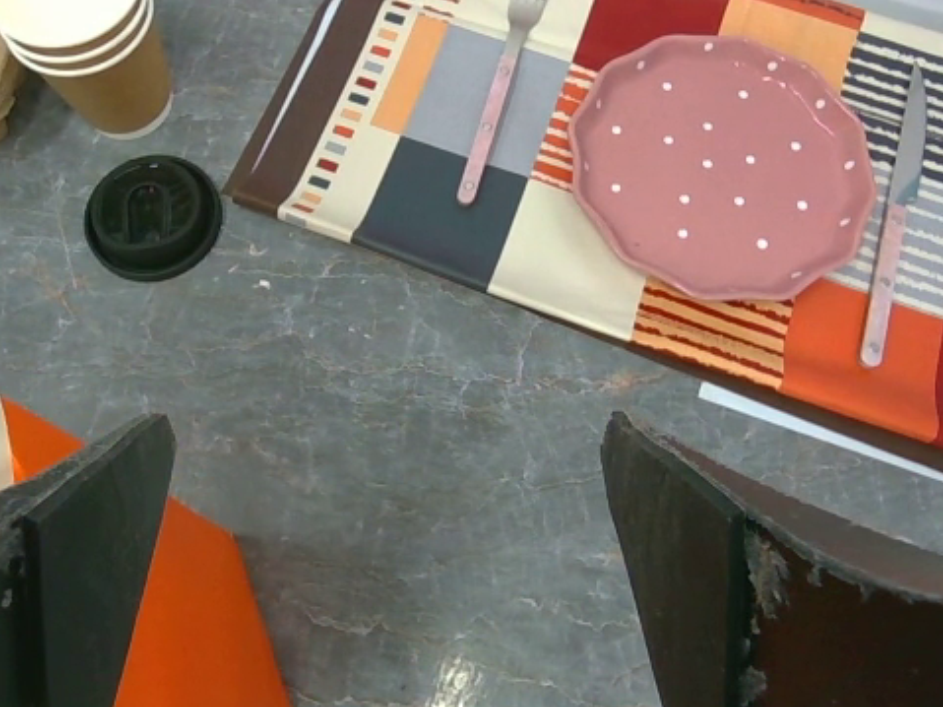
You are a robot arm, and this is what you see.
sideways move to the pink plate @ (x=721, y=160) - 22.0 cm right.
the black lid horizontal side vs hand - Left.
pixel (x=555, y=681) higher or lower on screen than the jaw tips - Lower.
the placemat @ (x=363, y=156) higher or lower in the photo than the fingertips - Higher.
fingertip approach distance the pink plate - 33.1 cm.
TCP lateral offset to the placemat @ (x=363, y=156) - 1.8 cm left.
